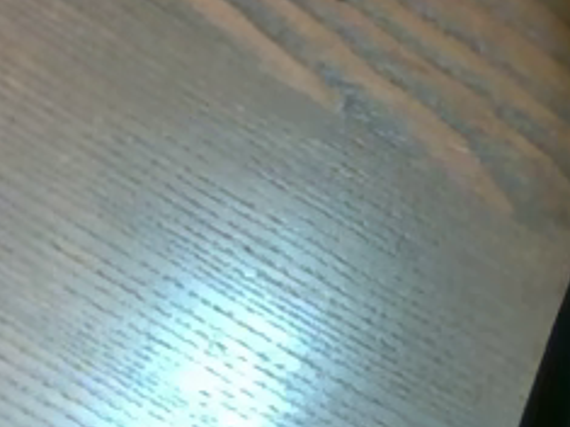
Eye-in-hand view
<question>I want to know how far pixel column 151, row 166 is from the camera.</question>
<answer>Pixel column 151, row 166 appears at a camera distance of 0.253 metres.</answer>
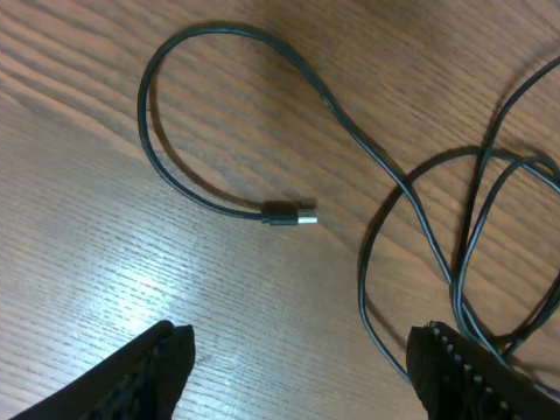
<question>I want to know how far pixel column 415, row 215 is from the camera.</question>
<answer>Pixel column 415, row 215 appears at a camera distance of 0.255 metres.</answer>
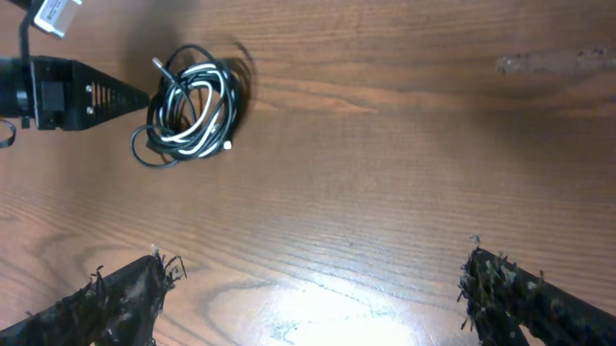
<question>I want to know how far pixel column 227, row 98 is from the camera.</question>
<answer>Pixel column 227, row 98 appears at a camera distance of 0.335 metres.</answer>
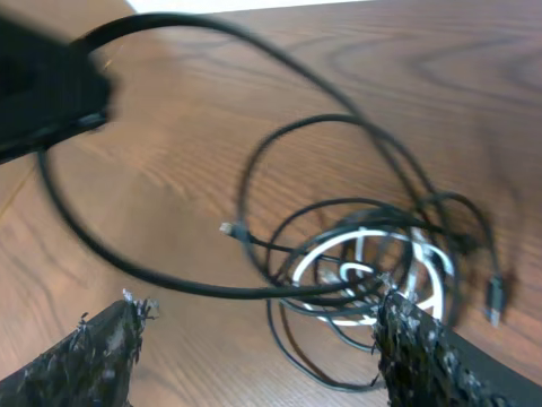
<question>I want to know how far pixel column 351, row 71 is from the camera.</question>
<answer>Pixel column 351, row 71 appears at a camera distance of 0.455 metres.</answer>
